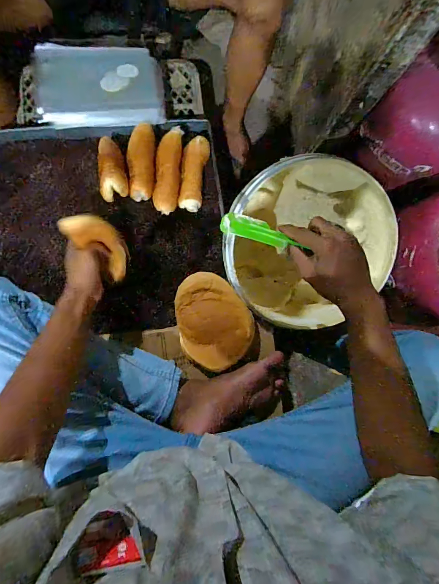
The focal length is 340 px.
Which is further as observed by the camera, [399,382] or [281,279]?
[281,279]

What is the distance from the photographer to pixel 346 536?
353 mm

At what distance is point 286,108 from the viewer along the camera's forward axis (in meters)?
0.915

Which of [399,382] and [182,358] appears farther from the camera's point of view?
[182,358]

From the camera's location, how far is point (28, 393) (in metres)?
0.405

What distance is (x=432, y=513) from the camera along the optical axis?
1.140 ft

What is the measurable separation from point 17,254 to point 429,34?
0.747m

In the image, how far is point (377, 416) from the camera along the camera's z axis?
1.424ft

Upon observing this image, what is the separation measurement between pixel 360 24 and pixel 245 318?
519 millimetres

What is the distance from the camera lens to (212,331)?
60.9cm

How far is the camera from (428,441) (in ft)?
1.309

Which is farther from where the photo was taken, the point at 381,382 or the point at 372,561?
the point at 381,382

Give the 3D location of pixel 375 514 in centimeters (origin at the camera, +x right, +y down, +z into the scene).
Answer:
(17.7, 25.3, 38.1)

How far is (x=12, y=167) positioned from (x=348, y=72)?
0.639 metres

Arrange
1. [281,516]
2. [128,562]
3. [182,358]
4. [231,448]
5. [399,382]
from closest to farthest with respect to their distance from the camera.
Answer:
[128,562], [281,516], [399,382], [231,448], [182,358]

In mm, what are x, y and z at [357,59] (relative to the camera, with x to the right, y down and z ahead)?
(226, -383, 550)

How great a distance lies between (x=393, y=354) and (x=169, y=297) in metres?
0.394

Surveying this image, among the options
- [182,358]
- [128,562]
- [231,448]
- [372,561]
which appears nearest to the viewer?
[128,562]

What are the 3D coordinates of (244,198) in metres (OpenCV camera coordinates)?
(0.042, -0.158, 0.568)

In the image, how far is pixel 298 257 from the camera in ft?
1.521

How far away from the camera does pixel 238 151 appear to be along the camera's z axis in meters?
0.908

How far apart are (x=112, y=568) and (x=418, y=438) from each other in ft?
1.156

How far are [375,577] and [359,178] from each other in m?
0.549
